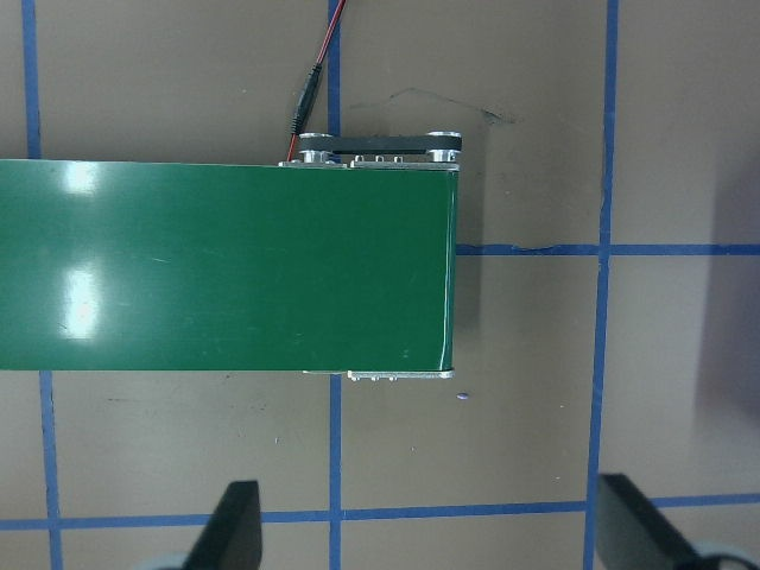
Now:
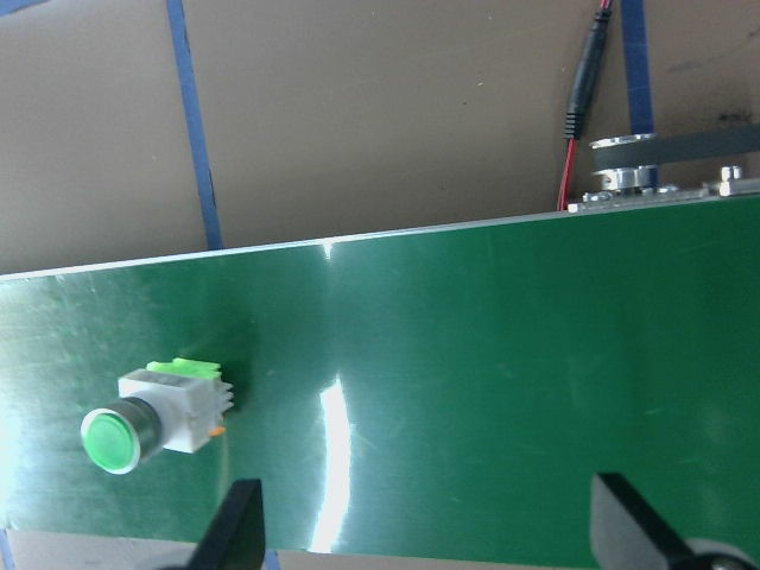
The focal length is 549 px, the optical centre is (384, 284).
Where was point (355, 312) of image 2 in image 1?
[145, 210]
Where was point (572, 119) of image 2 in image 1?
[295, 122]
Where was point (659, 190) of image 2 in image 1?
[326, 162]
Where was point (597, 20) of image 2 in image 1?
[313, 69]
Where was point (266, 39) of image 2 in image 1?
[98, 29]
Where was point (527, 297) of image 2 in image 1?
[252, 210]
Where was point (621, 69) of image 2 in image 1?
[325, 100]
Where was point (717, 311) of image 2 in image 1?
[346, 226]
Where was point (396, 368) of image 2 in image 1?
[168, 248]
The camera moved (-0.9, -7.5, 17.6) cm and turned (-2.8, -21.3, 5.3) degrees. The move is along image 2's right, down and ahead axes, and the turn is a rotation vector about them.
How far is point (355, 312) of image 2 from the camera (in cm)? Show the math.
Same point in image 1: (145, 210)
Lens distortion: small
With the camera's turn undone = (145, 210) rotated by (2.8, 21.3, -5.3) degrees = (355, 201)
Parallax in y = 201 - 312 = -111 px
Pixels from centre = 201 - 284 = -83 px
Depth = (focal length * move down - pixels from centre * move ahead) / parallax = (549 * (-7.5) - (-83) * 17.6) / (-111) = (-4117.5 - (-1460.8)) / (-111) = -2656.7 / (-111) = 23.9 cm
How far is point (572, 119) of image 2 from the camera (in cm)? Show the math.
Same point in image 1: (295, 122)
Lens distortion: small
With the camera's turn undone = (295, 122) rotated by (2.8, 21.3, -5.3) degrees = (485, 91)
Parallax in x = 485 - 572 = -87 px
Pixels from centre = 485 - 384 = 101 px
Depth = (focal length * move right - pixels from centre * move ahead) / parallax = (549 * (-0.9) - 101 * 17.6) / (-87) = (-494.1 - 1777.6) / (-87) = -2271.7 / (-87) = 26.1 cm
